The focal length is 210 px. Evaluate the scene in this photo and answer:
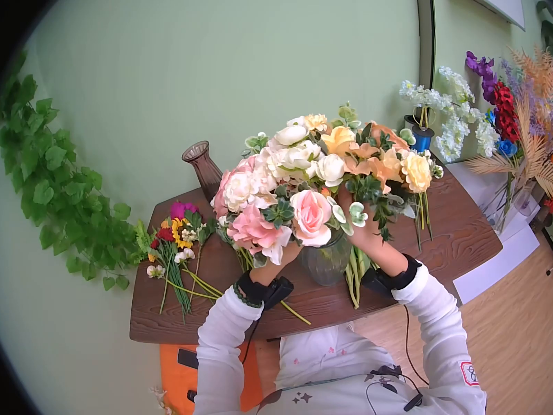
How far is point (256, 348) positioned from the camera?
3.316 feet

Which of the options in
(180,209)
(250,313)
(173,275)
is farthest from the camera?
(180,209)

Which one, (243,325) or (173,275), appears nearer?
(243,325)

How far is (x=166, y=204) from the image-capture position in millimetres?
790

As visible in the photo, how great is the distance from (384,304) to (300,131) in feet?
1.245

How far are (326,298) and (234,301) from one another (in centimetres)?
22.1

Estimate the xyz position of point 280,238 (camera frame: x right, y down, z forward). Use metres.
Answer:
(0.004, 0.030, 0.208)

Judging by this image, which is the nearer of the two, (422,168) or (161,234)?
(422,168)

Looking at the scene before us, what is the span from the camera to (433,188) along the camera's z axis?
0.532 m

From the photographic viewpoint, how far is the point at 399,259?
0.874 ft

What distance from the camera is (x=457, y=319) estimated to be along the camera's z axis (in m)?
0.213

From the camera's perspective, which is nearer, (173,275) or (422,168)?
(422,168)

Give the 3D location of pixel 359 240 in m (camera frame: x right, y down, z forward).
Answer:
(0.111, 0.044, 0.269)

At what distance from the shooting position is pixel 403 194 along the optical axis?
0.208 meters

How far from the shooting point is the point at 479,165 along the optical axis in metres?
0.521

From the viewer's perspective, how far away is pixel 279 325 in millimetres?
419

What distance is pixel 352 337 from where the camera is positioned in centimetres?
51.4

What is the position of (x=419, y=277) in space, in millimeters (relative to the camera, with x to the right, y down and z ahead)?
(212, 104, 253)

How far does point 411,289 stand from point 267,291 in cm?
24.0

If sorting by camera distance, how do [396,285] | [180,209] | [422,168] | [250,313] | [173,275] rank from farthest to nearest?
[180,209]
[173,275]
[250,313]
[396,285]
[422,168]

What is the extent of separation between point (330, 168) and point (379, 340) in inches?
42.58

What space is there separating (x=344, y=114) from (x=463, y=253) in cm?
47.2

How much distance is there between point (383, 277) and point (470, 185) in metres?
0.875
